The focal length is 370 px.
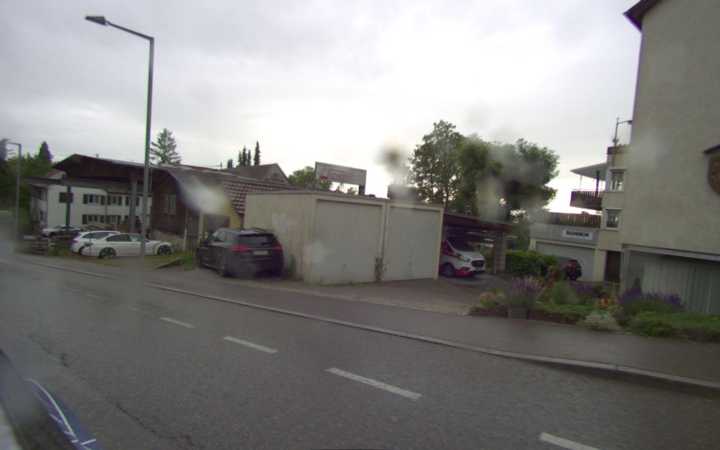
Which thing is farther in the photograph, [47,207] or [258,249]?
[47,207]

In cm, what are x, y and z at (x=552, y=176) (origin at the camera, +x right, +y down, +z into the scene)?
(993, -231, 1879)

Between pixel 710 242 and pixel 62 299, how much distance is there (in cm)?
1450

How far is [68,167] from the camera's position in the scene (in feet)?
124

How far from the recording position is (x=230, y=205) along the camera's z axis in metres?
16.9

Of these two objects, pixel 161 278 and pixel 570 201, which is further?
pixel 570 201

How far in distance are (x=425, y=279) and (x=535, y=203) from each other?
7585 millimetres

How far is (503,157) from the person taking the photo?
61.0 ft

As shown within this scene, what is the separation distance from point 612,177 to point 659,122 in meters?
19.5

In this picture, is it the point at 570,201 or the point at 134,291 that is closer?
the point at 134,291

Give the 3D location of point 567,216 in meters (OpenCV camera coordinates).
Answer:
(15.82, -0.53, 27.73)

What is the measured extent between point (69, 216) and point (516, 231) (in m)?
45.8

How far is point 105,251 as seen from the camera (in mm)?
20115

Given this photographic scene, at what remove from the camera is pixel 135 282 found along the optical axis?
10932 millimetres

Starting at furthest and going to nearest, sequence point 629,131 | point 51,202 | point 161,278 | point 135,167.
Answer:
point 51,202 → point 135,167 → point 161,278 → point 629,131

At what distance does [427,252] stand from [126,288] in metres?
10.0

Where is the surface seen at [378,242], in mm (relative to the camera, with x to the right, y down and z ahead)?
(852, 652, 13043)

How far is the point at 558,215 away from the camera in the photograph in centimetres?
2830

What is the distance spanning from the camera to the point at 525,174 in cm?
1848

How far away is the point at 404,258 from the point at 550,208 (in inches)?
406

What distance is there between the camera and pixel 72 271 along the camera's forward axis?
14.7 m

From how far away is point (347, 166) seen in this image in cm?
1282

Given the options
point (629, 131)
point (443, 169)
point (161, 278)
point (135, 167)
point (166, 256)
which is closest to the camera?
point (629, 131)
